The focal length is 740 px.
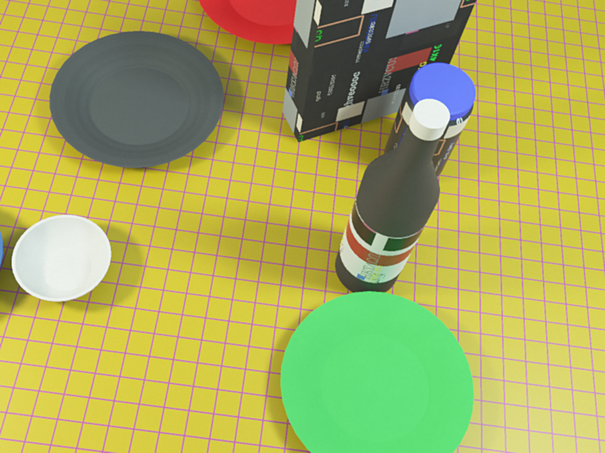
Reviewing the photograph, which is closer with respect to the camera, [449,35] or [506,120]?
[449,35]

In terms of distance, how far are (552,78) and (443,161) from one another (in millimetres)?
263

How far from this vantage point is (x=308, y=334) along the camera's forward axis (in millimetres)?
808

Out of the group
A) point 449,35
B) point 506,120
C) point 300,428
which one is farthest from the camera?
point 506,120

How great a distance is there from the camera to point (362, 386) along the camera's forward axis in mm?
800

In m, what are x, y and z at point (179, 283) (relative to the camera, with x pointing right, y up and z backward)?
(-0.140, -0.065, -0.839)

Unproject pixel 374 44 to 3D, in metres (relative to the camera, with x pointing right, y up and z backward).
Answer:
(0.081, 0.205, -0.830)

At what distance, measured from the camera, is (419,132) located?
612 mm

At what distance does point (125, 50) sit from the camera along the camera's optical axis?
972 millimetres

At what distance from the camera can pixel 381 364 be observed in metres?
0.814

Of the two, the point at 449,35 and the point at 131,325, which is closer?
the point at 131,325

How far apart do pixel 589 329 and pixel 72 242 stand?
60.7 centimetres

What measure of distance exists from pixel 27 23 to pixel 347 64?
1.498ft

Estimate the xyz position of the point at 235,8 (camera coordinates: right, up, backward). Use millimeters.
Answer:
(-94, 307, -1039)

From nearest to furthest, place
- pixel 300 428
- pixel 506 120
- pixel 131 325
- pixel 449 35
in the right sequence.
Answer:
pixel 300 428, pixel 131 325, pixel 449 35, pixel 506 120

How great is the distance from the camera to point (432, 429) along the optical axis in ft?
2.558

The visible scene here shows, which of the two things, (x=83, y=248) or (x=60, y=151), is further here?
(x=60, y=151)

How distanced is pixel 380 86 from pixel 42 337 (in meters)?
0.491

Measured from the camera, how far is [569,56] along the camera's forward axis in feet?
3.499

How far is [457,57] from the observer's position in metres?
1.043

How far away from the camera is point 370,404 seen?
792 mm

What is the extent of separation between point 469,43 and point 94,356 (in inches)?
26.31

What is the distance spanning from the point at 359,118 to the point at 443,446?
423 millimetres
